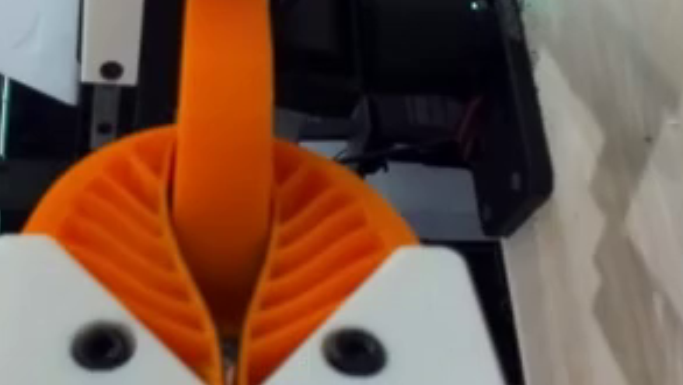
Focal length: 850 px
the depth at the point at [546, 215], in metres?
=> Around 0.404 metres.
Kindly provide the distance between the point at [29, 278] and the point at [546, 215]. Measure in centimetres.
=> Around 30.6 centimetres.
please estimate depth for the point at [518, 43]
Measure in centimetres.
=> Around 42.0 centimetres.
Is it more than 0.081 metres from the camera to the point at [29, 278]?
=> Yep.
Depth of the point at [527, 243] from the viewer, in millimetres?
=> Around 425 millimetres.
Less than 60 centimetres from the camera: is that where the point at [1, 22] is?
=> Yep.
